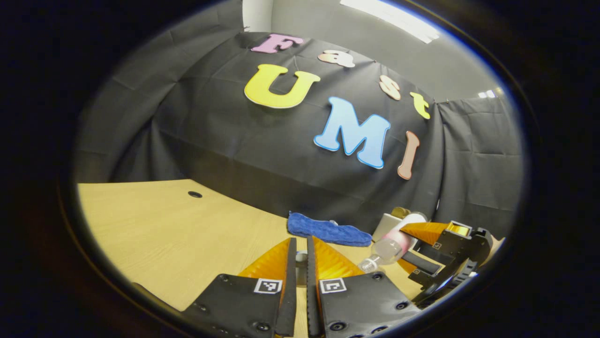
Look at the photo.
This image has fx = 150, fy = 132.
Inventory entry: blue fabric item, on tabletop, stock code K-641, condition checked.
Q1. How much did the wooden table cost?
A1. Can't tell from the photo

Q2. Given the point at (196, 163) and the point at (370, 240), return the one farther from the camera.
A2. The point at (196, 163)

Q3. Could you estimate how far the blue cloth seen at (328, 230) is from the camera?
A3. 54.2 cm

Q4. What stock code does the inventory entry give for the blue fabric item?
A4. K-641

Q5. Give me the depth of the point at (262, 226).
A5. 45.5 cm

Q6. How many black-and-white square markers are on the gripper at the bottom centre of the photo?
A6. There are two square markers.

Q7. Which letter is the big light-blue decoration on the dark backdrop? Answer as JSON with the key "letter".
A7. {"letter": "M"}

